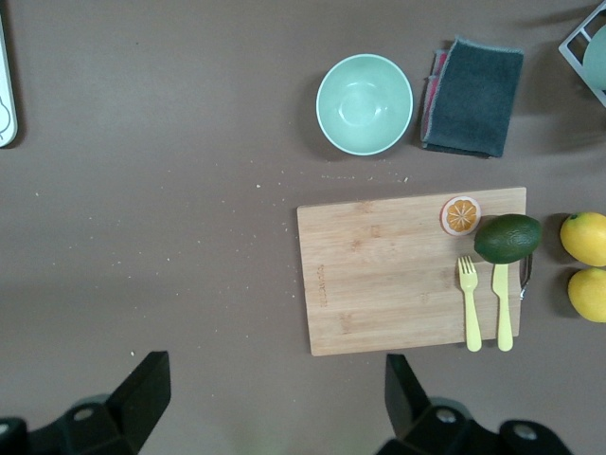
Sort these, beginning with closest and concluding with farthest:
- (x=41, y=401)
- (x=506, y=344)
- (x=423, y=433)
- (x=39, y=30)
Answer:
(x=423, y=433)
(x=39, y=30)
(x=506, y=344)
(x=41, y=401)

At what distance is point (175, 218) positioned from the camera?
21.20 inches

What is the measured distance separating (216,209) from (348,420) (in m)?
0.417

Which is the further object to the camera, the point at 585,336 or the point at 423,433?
the point at 585,336

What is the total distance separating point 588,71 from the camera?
1.531 ft

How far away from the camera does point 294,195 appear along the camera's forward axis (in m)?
0.533

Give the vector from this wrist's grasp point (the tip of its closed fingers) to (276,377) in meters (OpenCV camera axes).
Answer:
(-0.037, 0.184, 0.435)

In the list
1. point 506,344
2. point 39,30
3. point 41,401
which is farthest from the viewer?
point 41,401

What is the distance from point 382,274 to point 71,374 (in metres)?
0.527

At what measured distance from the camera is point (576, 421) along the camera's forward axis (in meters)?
0.624

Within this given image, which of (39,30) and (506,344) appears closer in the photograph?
(39,30)

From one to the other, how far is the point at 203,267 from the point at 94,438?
47.1 centimetres

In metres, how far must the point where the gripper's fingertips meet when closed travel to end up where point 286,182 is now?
0.387

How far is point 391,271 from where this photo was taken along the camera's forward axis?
54.5 cm

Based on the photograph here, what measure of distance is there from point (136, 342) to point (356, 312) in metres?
0.353

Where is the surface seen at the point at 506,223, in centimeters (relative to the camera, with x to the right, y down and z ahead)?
(26.5, -0.8, 48.1)

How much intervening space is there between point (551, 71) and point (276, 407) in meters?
0.653

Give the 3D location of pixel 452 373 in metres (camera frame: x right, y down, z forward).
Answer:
(0.242, 0.237, 0.599)

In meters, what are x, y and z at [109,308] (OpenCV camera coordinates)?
(-0.306, 0.124, 0.569)

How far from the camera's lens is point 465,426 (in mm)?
101

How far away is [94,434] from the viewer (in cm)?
9.7

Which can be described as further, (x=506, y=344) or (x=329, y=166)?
(x=506, y=344)

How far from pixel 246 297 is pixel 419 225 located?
0.925 feet

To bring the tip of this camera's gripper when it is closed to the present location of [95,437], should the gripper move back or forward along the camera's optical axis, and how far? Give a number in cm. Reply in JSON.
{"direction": "back", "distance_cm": 6.8}

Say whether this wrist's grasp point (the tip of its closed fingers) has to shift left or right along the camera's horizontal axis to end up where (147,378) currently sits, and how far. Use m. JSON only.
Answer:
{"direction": "left", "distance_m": 0.045}

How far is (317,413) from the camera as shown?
0.614 m

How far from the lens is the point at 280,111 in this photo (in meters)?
0.507
